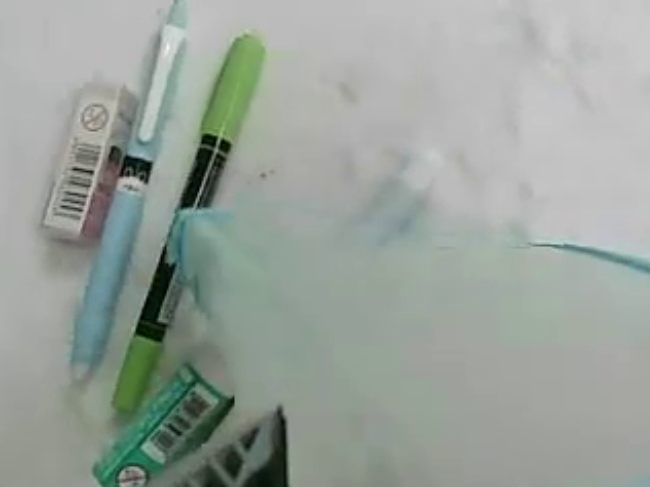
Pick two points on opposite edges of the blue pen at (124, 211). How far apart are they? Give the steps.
True size: about 14.4 cm
Edges: (78, 380), (182, 1)
Size in pixels = sqrt((182 - 78)^2 + (380 - 1)^2) = 393 px
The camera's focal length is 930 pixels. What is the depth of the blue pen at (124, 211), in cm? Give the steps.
Depth = focal length * true size / size in pixels = 930 * 14.4 / 393 = 34.1 cm
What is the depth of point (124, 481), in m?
0.30
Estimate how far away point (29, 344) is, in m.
0.33
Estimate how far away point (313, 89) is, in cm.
33.3
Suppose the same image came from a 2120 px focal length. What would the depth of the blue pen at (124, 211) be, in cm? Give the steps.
Depth = focal length * true size / size in pixels = 2120 * 14.4 / 393 = 77.7 cm
